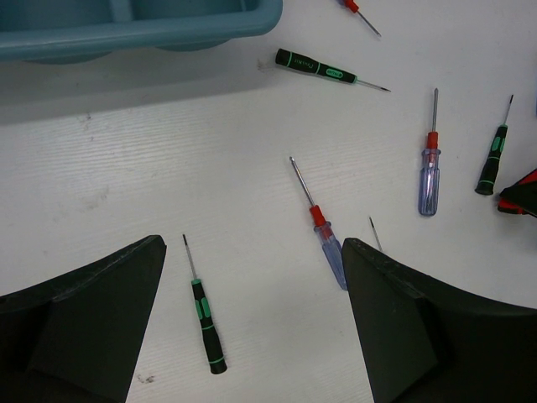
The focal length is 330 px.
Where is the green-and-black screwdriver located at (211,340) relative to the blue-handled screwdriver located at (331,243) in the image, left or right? Left.
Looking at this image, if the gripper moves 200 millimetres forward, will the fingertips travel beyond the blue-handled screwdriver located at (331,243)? Yes.
